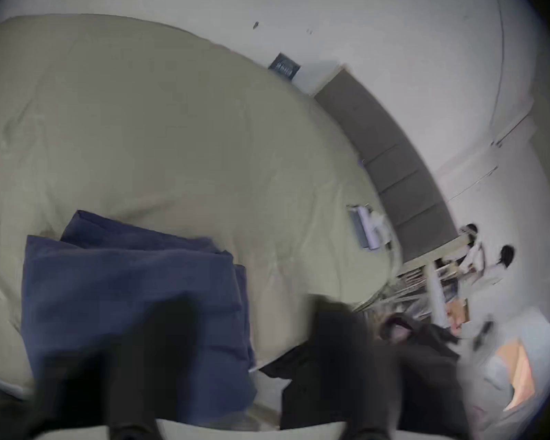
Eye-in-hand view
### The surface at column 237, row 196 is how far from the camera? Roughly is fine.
29 cm

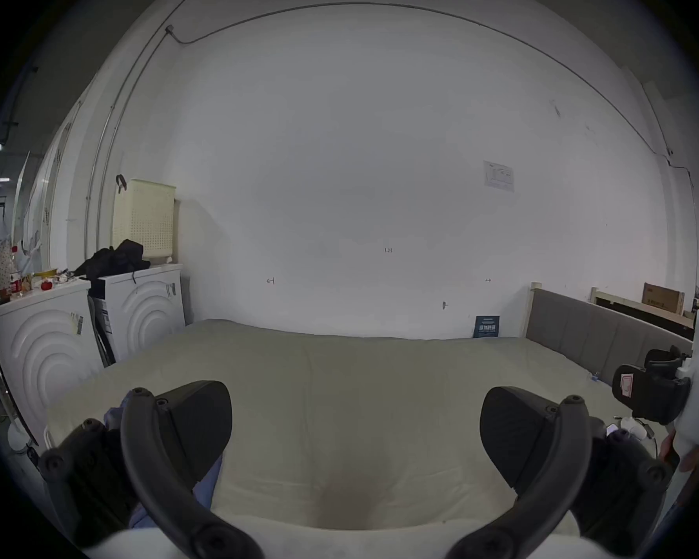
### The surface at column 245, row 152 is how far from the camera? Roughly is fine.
110 cm

